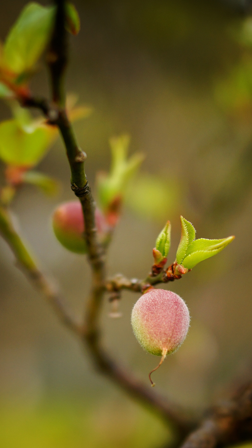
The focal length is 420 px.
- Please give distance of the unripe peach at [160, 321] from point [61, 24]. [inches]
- It's about 3 inches.
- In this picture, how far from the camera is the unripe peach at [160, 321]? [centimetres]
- Around 11 centimetres.
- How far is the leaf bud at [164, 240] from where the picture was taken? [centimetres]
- Looks like 12 centimetres.
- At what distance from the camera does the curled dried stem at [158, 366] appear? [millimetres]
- Somewhere near 107 millimetres.
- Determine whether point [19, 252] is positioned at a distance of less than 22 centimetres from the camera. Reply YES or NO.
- YES.
